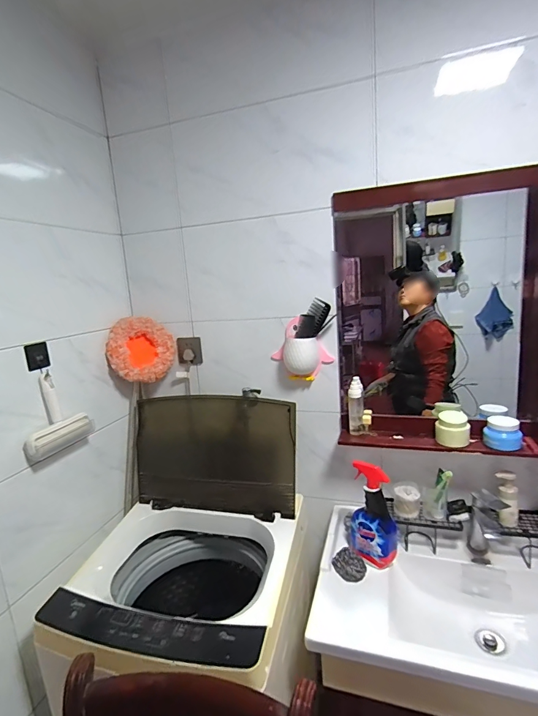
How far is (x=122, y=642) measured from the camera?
0.778 metres

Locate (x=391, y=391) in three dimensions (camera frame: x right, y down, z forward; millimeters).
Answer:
(694, 192, 2130)

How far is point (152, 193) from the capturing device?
1208 mm

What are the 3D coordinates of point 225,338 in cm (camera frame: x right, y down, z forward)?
(-14.5, -6.4, 124.8)

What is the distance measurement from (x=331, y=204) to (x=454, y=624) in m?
1.168

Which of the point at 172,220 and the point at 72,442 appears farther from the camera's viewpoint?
the point at 172,220

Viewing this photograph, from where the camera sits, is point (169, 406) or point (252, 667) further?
point (169, 406)

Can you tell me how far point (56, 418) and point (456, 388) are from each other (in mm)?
1860

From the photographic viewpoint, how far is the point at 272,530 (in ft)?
3.451

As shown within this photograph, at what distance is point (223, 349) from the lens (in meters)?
1.255

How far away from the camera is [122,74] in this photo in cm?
114.4

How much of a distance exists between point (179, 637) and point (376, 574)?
1.724 ft

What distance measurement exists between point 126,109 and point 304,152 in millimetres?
605

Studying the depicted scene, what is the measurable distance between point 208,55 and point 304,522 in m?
1.479

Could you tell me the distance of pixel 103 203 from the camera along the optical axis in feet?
3.980

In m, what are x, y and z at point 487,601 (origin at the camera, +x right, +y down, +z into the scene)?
(0.583, 0.652, 1.006)

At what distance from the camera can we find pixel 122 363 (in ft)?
3.905

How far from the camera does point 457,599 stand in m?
1.026

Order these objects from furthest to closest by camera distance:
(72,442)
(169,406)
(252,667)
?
(169,406)
(72,442)
(252,667)

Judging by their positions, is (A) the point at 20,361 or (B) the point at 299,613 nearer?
(A) the point at 20,361

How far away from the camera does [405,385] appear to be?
2.053 m

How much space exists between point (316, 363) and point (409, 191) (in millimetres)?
534

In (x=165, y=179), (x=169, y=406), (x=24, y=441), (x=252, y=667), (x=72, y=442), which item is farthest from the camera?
(x=169, y=406)
